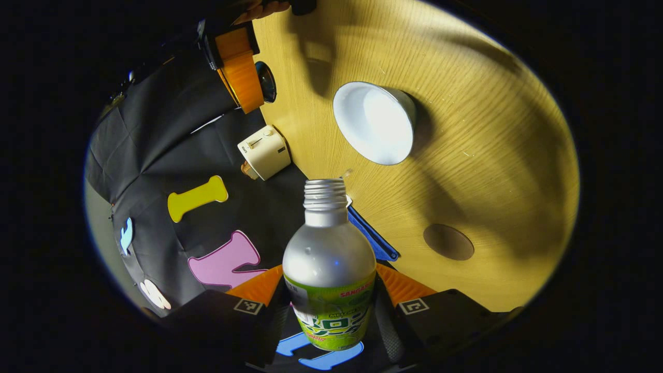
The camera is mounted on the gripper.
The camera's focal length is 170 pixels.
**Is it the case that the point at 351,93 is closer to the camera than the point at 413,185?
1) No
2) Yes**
2)

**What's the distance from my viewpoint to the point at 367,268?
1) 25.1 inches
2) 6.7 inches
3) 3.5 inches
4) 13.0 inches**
3)

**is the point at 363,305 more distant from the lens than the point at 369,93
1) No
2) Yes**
1)

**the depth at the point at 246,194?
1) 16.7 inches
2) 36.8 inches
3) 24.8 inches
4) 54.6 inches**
3)

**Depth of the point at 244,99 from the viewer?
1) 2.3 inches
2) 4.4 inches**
2)

